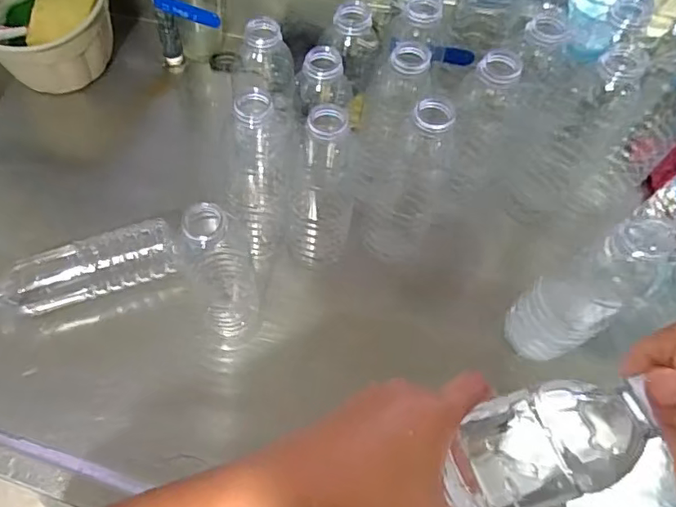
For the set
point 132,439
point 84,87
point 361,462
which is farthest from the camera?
point 84,87

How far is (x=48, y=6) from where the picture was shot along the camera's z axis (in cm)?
62.5

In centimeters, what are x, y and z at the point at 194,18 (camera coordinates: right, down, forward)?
(-15.5, -25.2, 56.5)

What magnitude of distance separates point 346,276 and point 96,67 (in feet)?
1.391

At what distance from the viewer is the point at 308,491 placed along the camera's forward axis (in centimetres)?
28.8

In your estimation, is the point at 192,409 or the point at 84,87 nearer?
the point at 192,409

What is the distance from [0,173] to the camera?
24.17 inches

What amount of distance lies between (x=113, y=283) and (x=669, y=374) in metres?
0.447

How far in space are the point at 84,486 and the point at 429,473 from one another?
0.325 m

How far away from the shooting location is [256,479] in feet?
0.962

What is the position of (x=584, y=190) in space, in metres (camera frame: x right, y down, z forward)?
(0.252, -0.068, 0.638)

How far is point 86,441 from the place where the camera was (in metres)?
0.491

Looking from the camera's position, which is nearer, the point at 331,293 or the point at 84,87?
the point at 331,293

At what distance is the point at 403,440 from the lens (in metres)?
0.303

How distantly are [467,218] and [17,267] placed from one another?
47.9 cm

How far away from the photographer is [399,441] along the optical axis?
30.3cm

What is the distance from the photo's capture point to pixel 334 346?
0.607 meters

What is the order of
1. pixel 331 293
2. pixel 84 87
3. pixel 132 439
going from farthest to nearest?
pixel 84 87, pixel 331 293, pixel 132 439

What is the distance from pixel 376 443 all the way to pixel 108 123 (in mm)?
579

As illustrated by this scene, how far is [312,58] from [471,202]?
9.98 inches

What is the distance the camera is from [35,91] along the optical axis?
2.072ft

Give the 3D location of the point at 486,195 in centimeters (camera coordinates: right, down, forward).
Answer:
(15.2, -6.3, 62.3)

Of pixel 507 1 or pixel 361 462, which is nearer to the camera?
pixel 361 462
